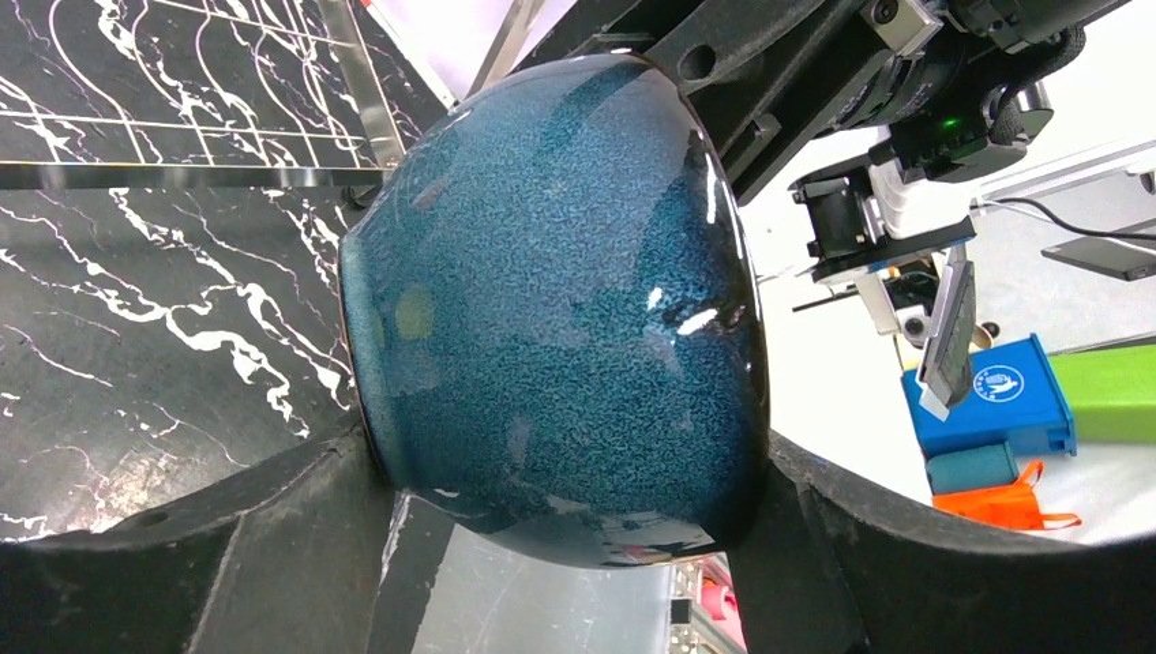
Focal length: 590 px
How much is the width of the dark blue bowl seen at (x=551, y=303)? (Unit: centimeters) roughly 7.2cm
